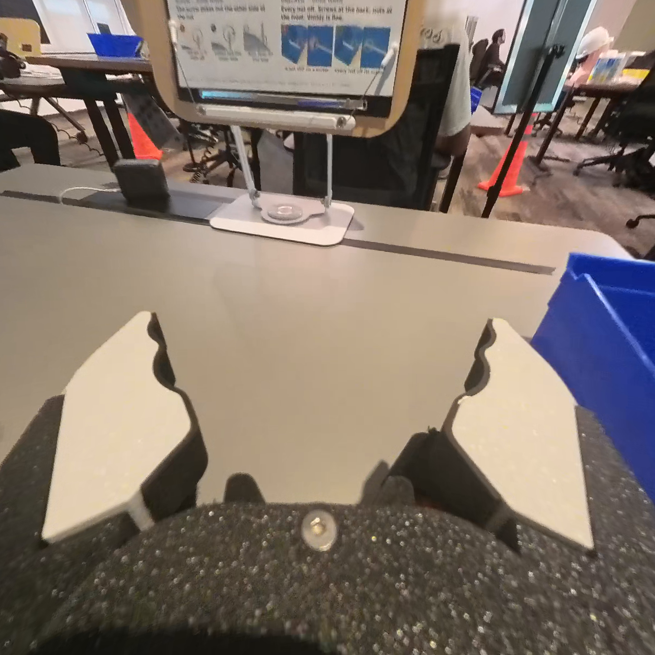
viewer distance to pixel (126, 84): 1645 mm
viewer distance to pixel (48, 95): 1731 mm
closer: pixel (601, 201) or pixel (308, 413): pixel (308, 413)
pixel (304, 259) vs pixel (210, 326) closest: pixel (210, 326)
